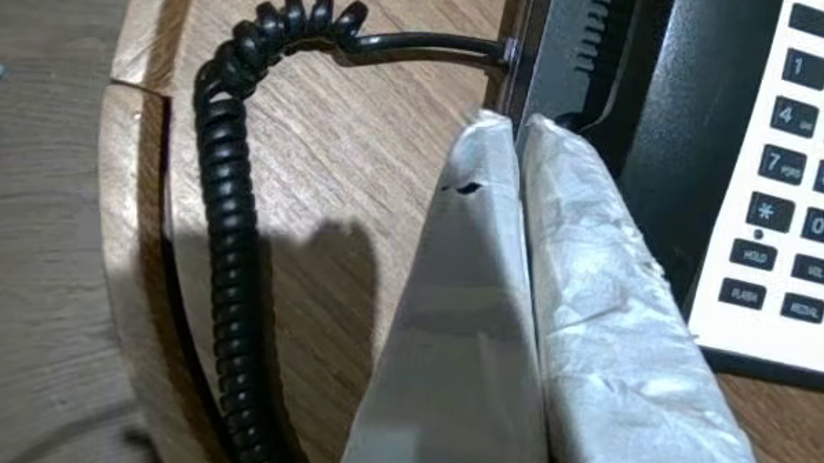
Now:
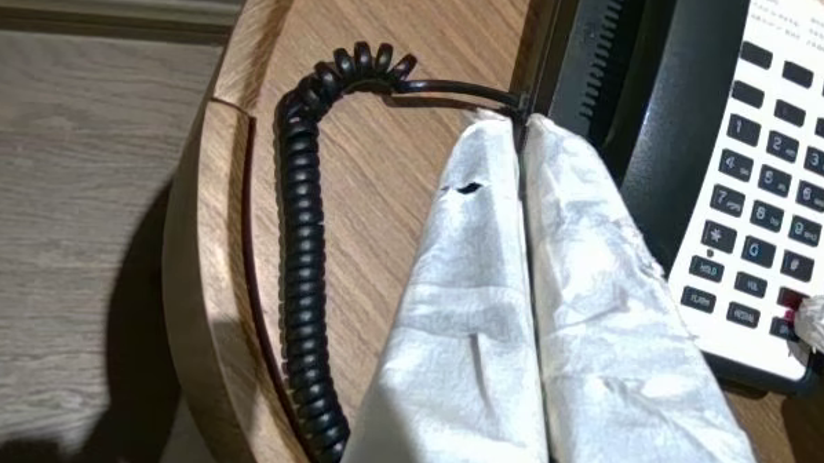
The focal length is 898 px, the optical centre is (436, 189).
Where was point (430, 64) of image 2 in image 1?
[394, 5]
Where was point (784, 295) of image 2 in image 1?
out of view
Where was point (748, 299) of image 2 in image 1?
[811, 288]
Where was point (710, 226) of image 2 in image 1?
[758, 200]
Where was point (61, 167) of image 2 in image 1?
[98, 92]
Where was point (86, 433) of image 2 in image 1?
hidden
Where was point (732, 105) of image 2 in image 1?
[787, 38]
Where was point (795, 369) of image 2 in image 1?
out of view
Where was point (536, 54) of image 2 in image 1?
out of view
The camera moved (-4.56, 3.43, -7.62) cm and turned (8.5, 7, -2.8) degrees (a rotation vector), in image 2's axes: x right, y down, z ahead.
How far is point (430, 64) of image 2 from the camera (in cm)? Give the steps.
In image 1: (394, 5)
Lens distortion: small
Corrected for the turn = (394, 5) rotated by (-8.5, -7, 2.8) degrees = (290, 135)
Parallax in x = 290 - 430 = -140 px
Pixels from centre = 290 - 436 = -146 px
Depth = (focal length * move right - pixels from centre * move ahead) / parallax = (898 * (-4.56) - (-146) * (-7.62)) / (-140) = (-4094.88 - 1112.52) / (-140) = -5207.4 / (-140) = 37.2 cm
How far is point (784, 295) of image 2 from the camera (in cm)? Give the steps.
In image 1: out of view, so can't triangulate
Estimated depth ≈ 37.0 cm
